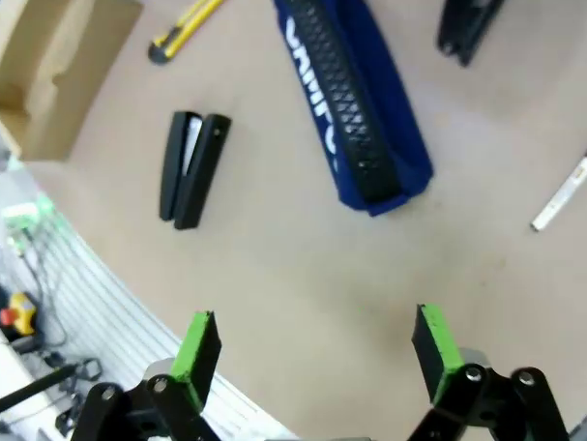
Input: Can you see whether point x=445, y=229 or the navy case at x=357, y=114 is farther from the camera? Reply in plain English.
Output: Given point x=445, y=229 and the navy case at x=357, y=114, the farther one from the lens is point x=445, y=229.
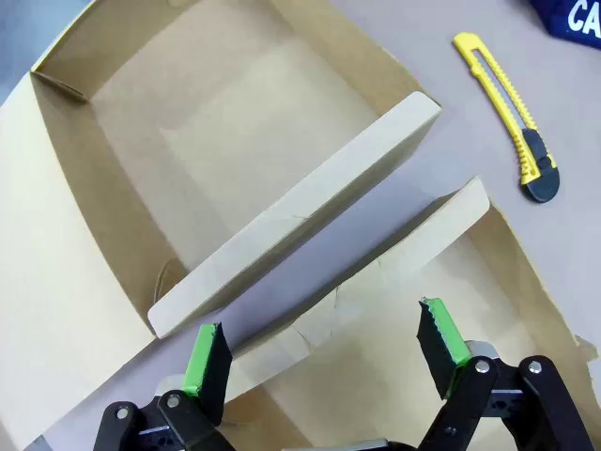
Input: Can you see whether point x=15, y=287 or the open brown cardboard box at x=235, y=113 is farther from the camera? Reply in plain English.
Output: Given point x=15, y=287 and the open brown cardboard box at x=235, y=113, the farther one from the lens is the open brown cardboard box at x=235, y=113.
